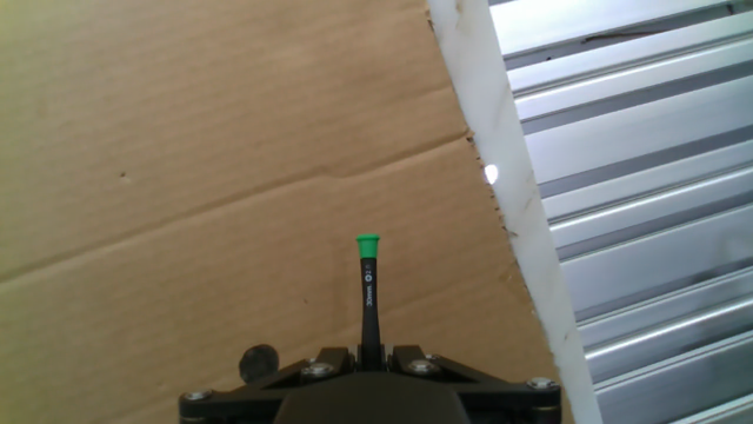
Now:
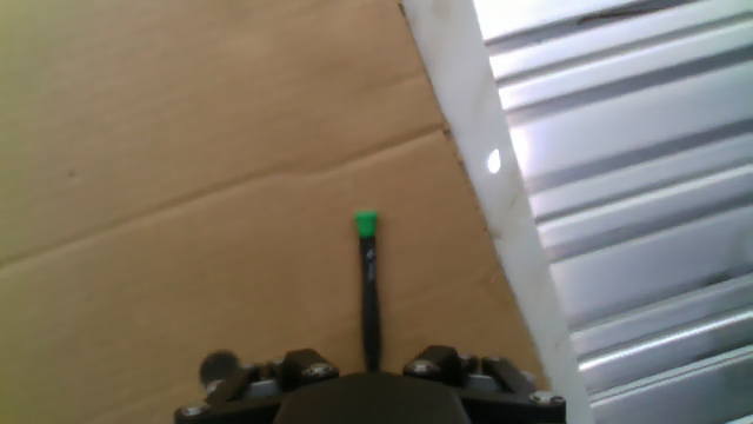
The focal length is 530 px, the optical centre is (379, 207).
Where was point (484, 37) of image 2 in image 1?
[502, 52]
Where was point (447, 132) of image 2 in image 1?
[470, 139]
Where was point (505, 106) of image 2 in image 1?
[521, 116]
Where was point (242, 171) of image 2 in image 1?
[280, 173]
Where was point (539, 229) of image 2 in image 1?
[552, 229]
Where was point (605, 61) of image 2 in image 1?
[610, 77]
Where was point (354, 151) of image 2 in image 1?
[385, 156]
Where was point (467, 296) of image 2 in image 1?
[487, 291]
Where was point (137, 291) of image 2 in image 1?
[177, 287]
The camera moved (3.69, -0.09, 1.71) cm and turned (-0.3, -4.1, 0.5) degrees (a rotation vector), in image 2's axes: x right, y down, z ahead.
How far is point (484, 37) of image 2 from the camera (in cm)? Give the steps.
In image 1: (502, 52)
Lens distortion: small
Without the rotation = (502, 52) rotated by (0.3, 4.1, -0.5) degrees = (542, 45)
Shift in x = 542 - 484 = 58 px
Pixels from centre = 542 - 379 = 163 px
Depth = (focal length * move right - pixels from centre * move ahead) / shift = (530 * 3.69 - 163 * 1.71) / 58 = (1955.7 - 278.73) / 58 = 1676.97 / 58 = 28.9 cm
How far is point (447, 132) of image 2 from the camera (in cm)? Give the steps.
In image 1: (470, 139)
Lens distortion: small
Without the rotation = (470, 139) rotated by (0.3, 4.1, -0.5) degrees = (509, 134)
Shift in x = 509 - 447 = 62 px
Pixels from centre = 509 - 379 = 130 px
Depth = (focal length * move right - pixels from centre * move ahead) / shift = (530 * 3.69 - 130 * 1.71) / 62 = (1955.7 - 222.3) / 62 = 1733.4 / 62 = 28.0 cm
